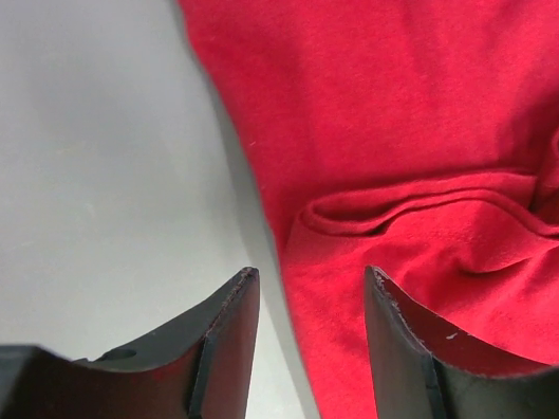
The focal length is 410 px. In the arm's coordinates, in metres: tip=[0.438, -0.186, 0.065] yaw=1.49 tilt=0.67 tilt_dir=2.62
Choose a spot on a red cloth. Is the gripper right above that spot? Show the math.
Red cloth: pixel (436, 123)
Spot straight below the gripper: (290, 254)
Error right in the picture ~ 0.066 m
Error up in the picture ~ 0.052 m
Picture right, in the arm's axes = (cos(yaw), sin(yaw)) = (cos(1.49), sin(1.49)) = (0.081, 0.997)
Picture up, in the arm's axes = (-sin(yaw), cos(yaw)) = (-0.997, 0.081)
Move = error right * picture right + error up * picture up = 0.066 * (0.081, 0.997) + 0.052 * (-0.997, 0.081) = (-0.046, 0.070) m
Target = tip + move = (0.438, -0.186) + (-0.046, 0.070) = (0.392, -0.116) m
Length of the move = sqrt((-0.046)**2 + 0.070**2) = 0.084 m
Lined up (within 0.02 m)? 0.084 >= 0.02, so no
